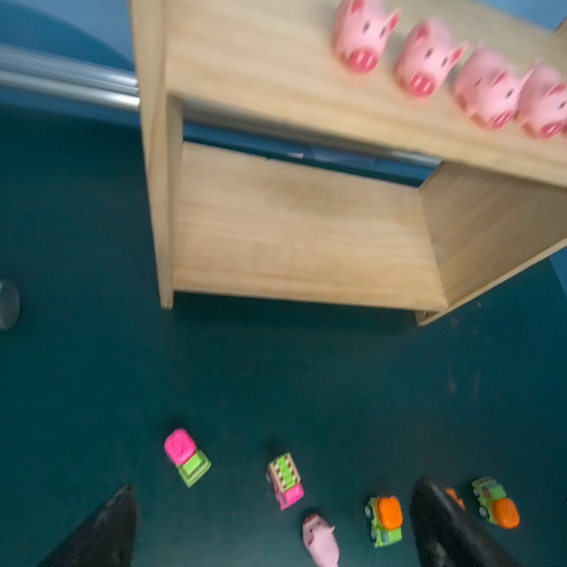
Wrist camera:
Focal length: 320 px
How far off is the pink pig seen at column 429, row 55 from whoever took this picture (centimetres)? Tell me briefly.
19.3 cm or so.
Can you estimate how wide the pink pig seen at column 429, row 55 actually is (centimetres)? Tell me briefly.
Something like 3.3 cm.
